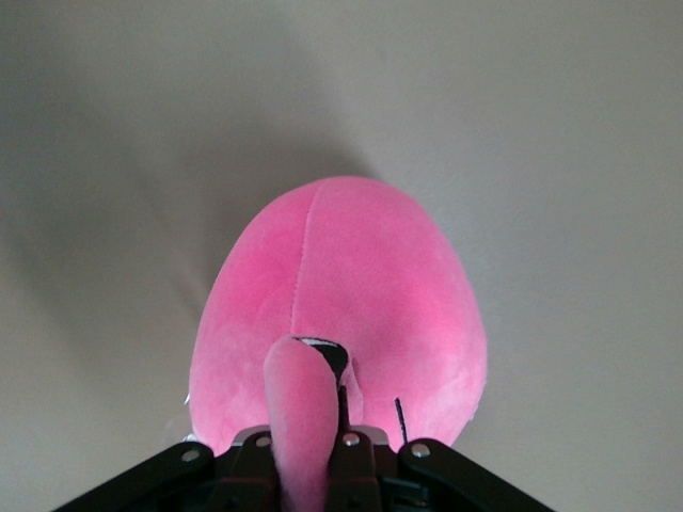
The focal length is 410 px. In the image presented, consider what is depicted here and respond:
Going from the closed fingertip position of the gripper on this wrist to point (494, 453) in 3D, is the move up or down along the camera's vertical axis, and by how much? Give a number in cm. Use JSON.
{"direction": "down", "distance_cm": 10.0}

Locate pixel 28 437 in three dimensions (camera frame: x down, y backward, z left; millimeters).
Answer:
(155, -351, 271)

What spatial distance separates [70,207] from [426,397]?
11.99 inches

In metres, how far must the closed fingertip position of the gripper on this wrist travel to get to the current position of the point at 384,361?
0.033

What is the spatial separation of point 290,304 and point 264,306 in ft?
0.040

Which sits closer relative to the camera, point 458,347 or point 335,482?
point 335,482

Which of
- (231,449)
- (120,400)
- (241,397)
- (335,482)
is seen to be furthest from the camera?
(120,400)

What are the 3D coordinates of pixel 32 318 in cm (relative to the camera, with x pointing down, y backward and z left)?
(5.0, -33.5, 25.5)

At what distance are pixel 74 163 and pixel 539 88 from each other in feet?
1.151

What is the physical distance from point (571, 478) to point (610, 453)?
0.037 metres

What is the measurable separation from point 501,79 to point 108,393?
1.292 ft

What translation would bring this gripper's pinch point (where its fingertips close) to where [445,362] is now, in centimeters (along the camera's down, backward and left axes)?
(-1.4, -1.5, -5.5)

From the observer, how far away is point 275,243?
0.186 meters

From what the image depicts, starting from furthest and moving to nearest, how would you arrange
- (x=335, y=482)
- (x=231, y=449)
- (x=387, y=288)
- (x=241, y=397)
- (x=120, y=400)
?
(x=120, y=400)
(x=387, y=288)
(x=241, y=397)
(x=231, y=449)
(x=335, y=482)

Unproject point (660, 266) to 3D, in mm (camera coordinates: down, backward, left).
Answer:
(6, -305, -236)

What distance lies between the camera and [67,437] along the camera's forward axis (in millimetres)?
349

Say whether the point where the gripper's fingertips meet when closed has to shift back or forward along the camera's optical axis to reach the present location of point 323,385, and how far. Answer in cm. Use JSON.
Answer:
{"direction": "back", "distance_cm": 4.2}

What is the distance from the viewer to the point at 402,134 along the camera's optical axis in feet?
0.986

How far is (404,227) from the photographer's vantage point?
0.629 feet

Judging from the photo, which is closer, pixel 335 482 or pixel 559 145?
pixel 335 482

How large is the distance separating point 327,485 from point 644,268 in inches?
12.43

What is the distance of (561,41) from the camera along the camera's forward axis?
0.286 m

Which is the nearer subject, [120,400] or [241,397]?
[241,397]

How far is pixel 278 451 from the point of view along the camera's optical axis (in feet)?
0.366

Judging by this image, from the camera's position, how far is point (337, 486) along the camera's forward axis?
0.296 ft

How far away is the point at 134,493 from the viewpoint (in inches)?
3.74

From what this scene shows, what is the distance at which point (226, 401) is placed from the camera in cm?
15.8
